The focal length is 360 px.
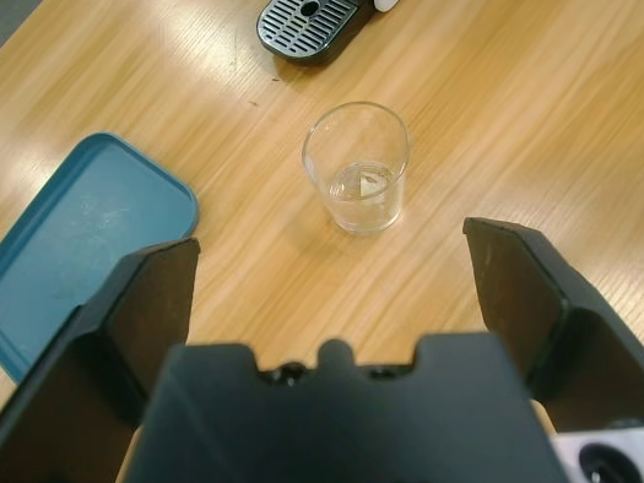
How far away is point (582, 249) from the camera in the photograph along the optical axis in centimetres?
27.3

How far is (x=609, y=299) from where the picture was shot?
0.260 metres

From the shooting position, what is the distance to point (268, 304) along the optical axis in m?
0.314

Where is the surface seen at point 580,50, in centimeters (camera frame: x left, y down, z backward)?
(-22.5, -16.6, -31.8)

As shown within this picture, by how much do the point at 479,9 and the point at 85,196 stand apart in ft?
1.407

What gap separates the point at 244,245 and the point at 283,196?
58 millimetres

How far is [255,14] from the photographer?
0.408 m

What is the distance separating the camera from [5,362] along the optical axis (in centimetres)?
34.0

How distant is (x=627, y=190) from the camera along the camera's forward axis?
27.8 centimetres

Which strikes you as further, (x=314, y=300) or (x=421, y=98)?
(x=421, y=98)

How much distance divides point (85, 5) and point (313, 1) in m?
0.315

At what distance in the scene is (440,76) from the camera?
339mm

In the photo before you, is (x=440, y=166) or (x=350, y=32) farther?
(x=350, y=32)

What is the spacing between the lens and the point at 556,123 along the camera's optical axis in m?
0.305

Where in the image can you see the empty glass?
[356, 167]

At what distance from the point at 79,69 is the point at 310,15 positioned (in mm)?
285

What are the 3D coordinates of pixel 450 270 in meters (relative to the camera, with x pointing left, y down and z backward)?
(-0.104, 0.023, -0.290)

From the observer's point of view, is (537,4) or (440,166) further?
(537,4)
